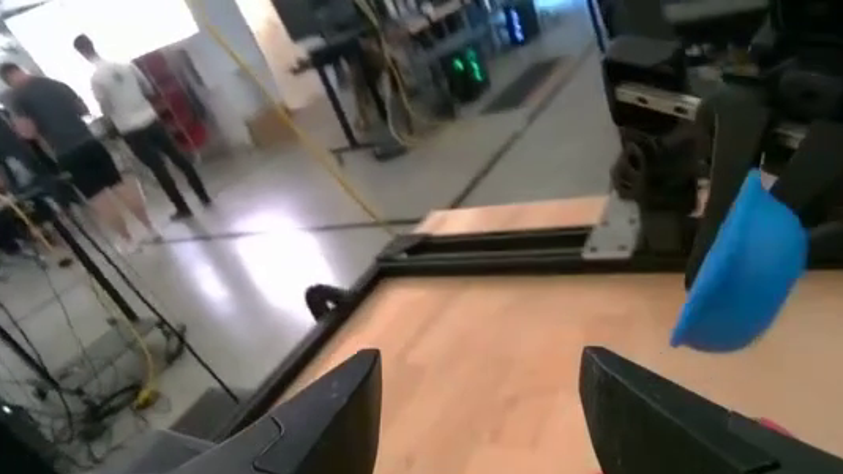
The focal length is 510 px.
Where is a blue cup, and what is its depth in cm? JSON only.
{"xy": [756, 255], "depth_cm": 14.2}
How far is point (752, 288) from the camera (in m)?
0.143
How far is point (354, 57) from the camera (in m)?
4.288
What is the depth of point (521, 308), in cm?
54.6
